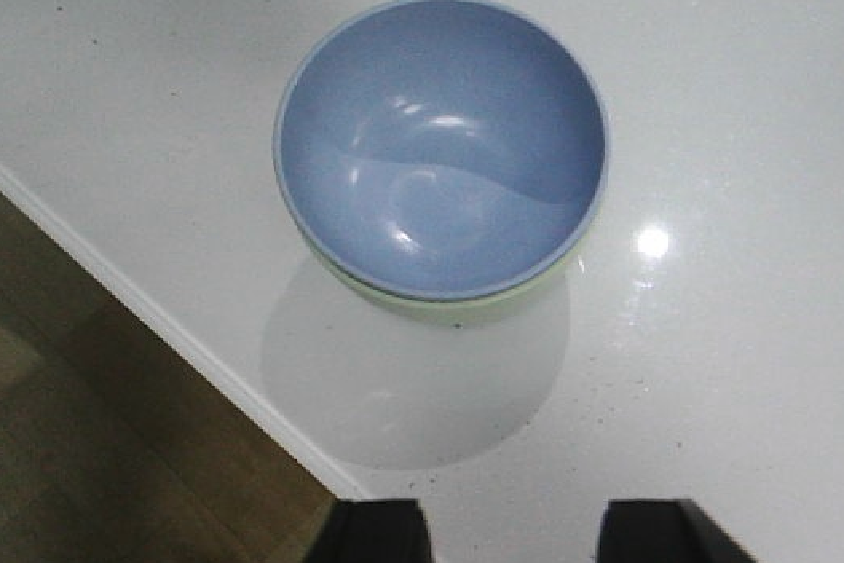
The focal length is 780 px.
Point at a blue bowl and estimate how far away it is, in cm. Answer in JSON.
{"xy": [442, 142], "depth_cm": 38.0}
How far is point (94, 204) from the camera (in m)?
0.394
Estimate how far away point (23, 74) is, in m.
0.430
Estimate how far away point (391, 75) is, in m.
0.357
